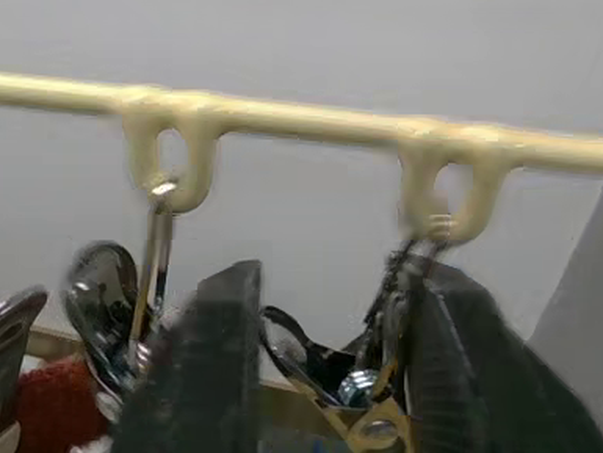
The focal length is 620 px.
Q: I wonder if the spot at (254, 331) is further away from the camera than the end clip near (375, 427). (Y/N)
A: N
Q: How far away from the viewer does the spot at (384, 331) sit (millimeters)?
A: 99 millimeters
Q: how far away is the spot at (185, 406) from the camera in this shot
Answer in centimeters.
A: 6.6 centimeters
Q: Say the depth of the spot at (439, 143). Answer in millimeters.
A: 101 millimeters
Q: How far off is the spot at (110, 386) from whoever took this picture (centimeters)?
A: 9.8 centimeters
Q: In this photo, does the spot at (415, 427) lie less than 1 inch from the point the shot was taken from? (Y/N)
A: N
